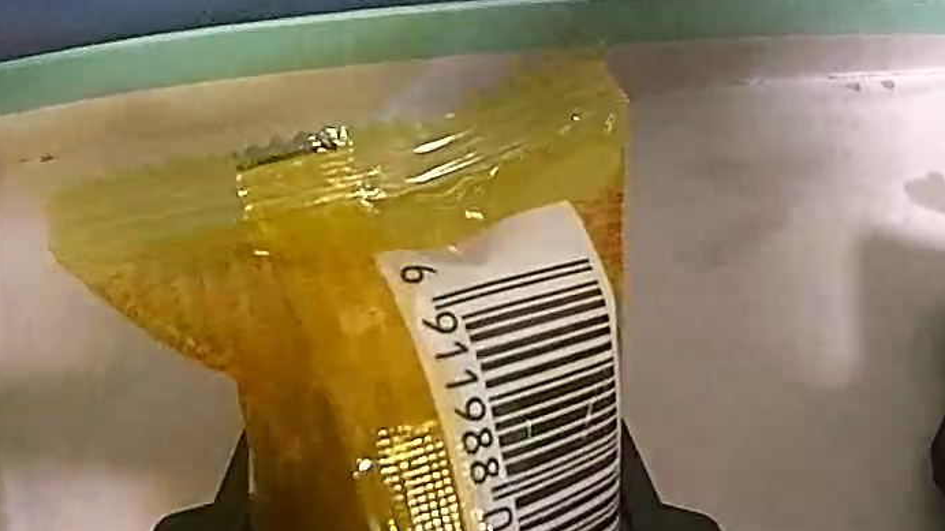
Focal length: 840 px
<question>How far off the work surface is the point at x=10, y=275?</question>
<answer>0.0 centimetres</answer>
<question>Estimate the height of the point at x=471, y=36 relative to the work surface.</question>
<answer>2.2 centimetres</answer>
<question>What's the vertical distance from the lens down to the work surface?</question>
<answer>14.4 centimetres</answer>
